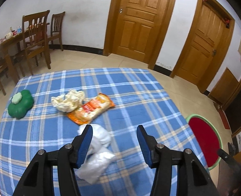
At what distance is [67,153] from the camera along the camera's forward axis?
6.0 centimetres

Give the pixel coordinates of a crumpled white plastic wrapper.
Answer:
(99, 153)

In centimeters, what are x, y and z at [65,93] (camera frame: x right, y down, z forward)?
(-15.0, -1.3, 24.3)

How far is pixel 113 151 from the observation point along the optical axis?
0.168 m

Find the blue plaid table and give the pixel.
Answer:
(133,94)

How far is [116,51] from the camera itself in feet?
6.123

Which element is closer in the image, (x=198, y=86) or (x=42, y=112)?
(x=42, y=112)

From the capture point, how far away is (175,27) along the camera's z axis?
110.5cm

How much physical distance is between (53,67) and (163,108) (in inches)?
64.85

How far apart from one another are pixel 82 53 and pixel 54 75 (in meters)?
1.755

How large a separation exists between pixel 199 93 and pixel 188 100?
667 mm

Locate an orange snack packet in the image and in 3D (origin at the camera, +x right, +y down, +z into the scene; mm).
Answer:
(91, 110), at (-61, 25, 200)

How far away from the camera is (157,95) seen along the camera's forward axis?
1.030ft

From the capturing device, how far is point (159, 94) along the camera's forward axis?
318mm

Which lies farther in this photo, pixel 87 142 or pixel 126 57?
pixel 126 57

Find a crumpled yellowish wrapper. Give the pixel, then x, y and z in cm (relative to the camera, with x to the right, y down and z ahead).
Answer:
(68, 101), at (-10.4, 0.6, 18.2)

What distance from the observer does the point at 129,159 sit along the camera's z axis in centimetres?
16.0

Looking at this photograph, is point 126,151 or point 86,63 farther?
point 86,63

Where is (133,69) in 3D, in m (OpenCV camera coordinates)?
(0.057, -0.121, 0.404)

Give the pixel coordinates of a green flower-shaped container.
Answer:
(20, 104)

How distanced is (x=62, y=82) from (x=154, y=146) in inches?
11.96

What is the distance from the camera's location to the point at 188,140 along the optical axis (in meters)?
0.206
